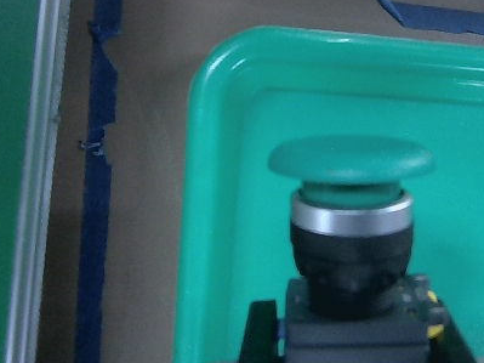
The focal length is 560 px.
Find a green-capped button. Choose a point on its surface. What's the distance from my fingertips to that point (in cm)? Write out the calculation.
Where the fingertips would meet: pixel (345, 333), depth ≈ 16.0 cm
Green-capped button: pixel (343, 171), depth ≈ 12.8 cm
Ahead = object depth − fingertip depth = 12.8 − 16.0 = -3.2 cm
Right of the fingertips ≈ -0.3 cm
Down from the fingertips ≈ -4.8 cm
Straight-line distance = √(ahead² + right² + down²) = √((-3.2)² + (-0.3)² + (-4.8)²) = 5.8 cm
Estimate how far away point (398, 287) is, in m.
0.140
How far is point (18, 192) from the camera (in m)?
0.150
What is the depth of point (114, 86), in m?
0.219
